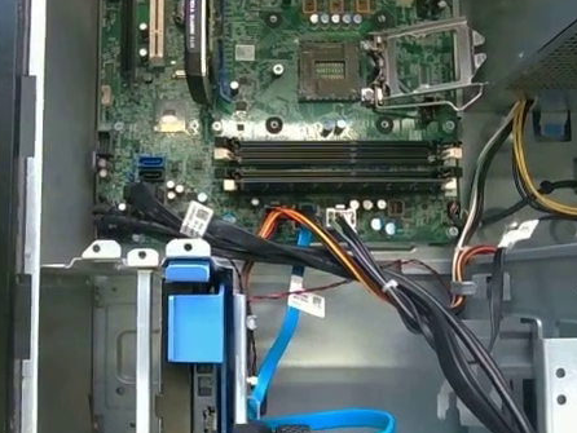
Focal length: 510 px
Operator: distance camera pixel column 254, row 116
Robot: ~13.9in
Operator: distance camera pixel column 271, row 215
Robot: ~12.4in
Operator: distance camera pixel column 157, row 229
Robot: ~11.0in
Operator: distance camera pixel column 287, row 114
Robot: ~14.0in
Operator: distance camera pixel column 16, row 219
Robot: ~7.1in
